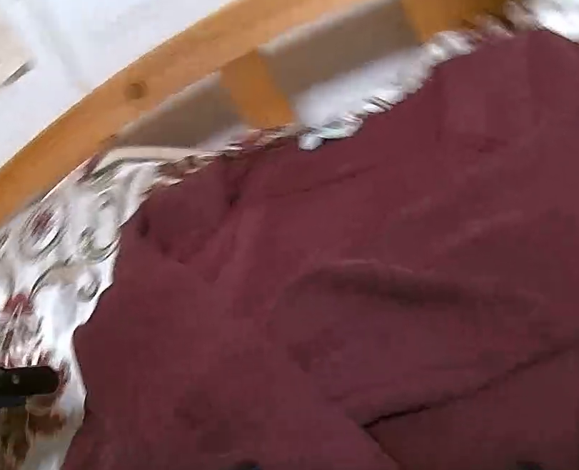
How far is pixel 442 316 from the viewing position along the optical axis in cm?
18.5

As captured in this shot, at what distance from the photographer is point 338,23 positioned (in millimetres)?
494

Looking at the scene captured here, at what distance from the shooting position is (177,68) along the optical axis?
20.62 inches

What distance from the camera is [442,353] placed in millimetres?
175

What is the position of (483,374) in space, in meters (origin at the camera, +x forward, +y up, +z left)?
(0.166, -0.046, -0.065)

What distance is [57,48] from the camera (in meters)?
0.587

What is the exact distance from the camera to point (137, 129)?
1.848 ft

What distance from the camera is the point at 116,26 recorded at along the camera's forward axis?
1.871 feet

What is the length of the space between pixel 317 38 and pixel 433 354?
40.7 cm

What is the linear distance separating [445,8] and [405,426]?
418 mm

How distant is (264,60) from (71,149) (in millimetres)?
240

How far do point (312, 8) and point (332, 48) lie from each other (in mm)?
48

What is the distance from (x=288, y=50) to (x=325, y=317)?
1.244ft

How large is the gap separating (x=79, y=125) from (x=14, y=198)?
0.446 ft

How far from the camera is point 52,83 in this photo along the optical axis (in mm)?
608

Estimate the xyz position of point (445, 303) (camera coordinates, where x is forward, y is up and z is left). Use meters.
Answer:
(0.188, -0.024, -0.057)

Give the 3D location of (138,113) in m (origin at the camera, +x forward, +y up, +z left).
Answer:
(0.553, 0.135, 0.164)

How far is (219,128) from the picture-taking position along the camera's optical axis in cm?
55.1
